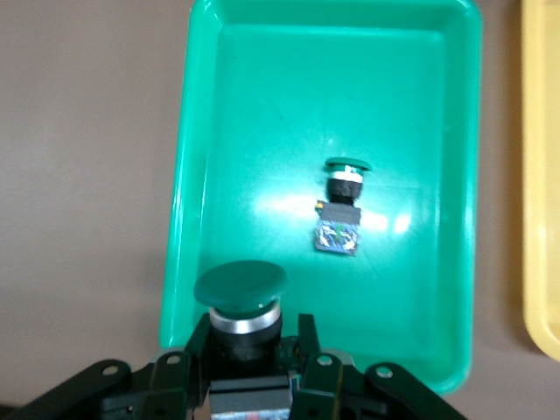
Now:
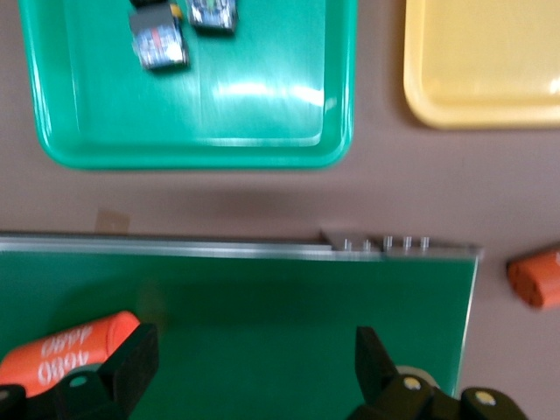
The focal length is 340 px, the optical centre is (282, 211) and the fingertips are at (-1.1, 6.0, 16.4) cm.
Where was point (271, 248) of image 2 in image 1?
out of view
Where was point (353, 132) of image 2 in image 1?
[470, 368]
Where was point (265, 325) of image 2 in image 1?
out of view
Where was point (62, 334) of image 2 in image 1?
out of view
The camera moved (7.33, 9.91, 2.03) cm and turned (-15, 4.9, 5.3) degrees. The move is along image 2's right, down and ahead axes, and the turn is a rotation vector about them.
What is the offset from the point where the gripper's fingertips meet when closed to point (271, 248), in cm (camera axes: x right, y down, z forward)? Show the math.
In image 1: out of view, so can't triangulate
Depth by eye ≈ 25.0 cm
Right of the camera = (x − centre x) × depth / focal length = (271 − 282) × 25.0 / 340 = -0.8 cm
Down from the camera = (y − centre y) × depth / focal length = (248 − 211) × 25.0 / 340 = 2.7 cm
Offset = (right, down, depth) − fingertips = (-0.8, 2.7, 25.0) − (-1.1, 6.0, 16.4) = (0.3, -3.3, 8.6) cm
Would the fingertips close on that exact spot? no
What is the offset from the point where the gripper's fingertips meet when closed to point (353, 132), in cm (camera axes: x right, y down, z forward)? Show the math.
In image 1: (470, 368)
Lens distortion: small
Corrected for the turn = (470, 368) rotated by (15, -4.9, -5.3) degrees = (430, 251)
Parallax in y = 251 − 132 = 119 px
Pixels from centre = 251 − 211 = 40 px
Depth = (focal length × move down − pixels from centre × move ahead) / parallax = (340 × 9.91 − 40 × 2.03) / 119 = (3369.4 − 81.2) / 119 = 3288.2 / 119 = 27.6 cm
Right of the camera = (x − centre x) × depth / focal length = (353 − 282) × 27.6 / 340 = 5.8 cm
Down from the camera = (y − centre y) × depth / focal length = (132 − 211) × 27.6 / 340 = -6.4 cm
Offset = (right, down, depth) − fingertips = (5.8, -6.4, 27.6) − (-1.1, 6.0, 16.4) = (6.9, -12.4, 11.2) cm
Would the fingertips close on that exact spot? no
